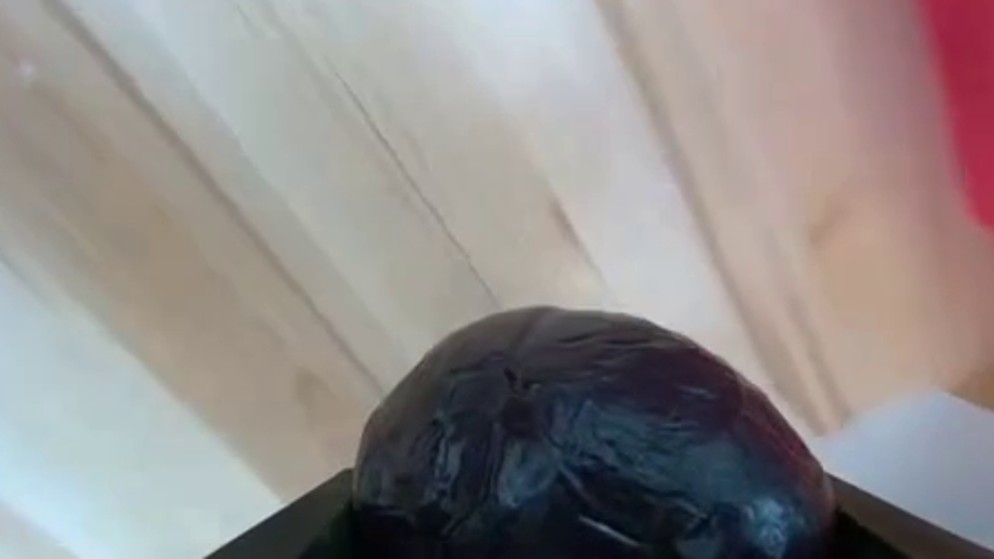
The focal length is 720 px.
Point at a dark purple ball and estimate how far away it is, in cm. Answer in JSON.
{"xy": [595, 504], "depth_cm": 7.5}
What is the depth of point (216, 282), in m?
0.14
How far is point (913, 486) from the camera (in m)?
0.17
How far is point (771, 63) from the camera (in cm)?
13.8
